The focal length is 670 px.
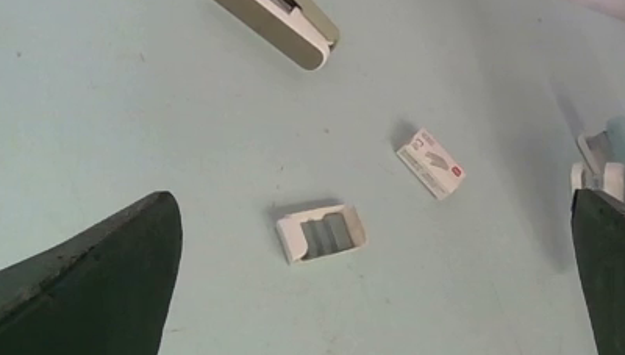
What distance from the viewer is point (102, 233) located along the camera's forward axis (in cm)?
12.0

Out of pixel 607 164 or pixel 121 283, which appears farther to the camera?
pixel 607 164

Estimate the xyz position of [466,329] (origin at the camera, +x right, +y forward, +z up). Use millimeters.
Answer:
(117, 505, -113)

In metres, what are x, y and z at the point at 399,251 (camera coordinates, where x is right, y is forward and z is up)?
(0.066, 0.505, -0.054)

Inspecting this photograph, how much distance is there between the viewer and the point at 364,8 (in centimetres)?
60.8

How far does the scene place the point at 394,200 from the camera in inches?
20.63

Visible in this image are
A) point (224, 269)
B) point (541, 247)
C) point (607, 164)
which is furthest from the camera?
point (607, 164)

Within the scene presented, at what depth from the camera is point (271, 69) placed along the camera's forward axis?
0.52 metres

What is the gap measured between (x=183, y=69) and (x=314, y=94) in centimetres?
10.7

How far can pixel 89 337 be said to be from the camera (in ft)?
0.36

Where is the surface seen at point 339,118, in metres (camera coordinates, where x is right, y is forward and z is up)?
(0.023, 0.532, 0.048)

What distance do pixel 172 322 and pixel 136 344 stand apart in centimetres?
27.6

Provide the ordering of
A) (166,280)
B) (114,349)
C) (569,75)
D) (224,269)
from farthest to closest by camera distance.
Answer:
(569,75) → (224,269) → (166,280) → (114,349)

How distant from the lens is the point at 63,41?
17.14 inches

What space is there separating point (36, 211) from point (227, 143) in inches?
5.14

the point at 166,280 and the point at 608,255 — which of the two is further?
the point at 166,280

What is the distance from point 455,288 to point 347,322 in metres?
0.11

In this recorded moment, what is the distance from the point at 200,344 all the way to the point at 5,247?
0.12 metres

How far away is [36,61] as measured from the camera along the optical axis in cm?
42.0

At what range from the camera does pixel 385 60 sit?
23.30 inches

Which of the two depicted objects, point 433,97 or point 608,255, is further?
point 433,97

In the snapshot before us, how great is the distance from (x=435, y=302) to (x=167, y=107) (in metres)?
0.24

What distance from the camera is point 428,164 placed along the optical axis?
536 mm
